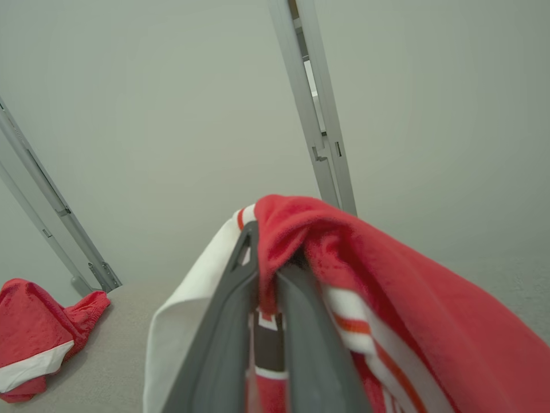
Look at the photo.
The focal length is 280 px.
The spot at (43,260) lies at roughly 94.2 centimetres from the camera.
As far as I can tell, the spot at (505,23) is 46.1 centimetres from the camera.
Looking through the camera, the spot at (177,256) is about 98.2 centimetres away.
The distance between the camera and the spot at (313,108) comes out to 61.9 centimetres.
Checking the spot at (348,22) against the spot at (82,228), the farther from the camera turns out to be the spot at (82,228).
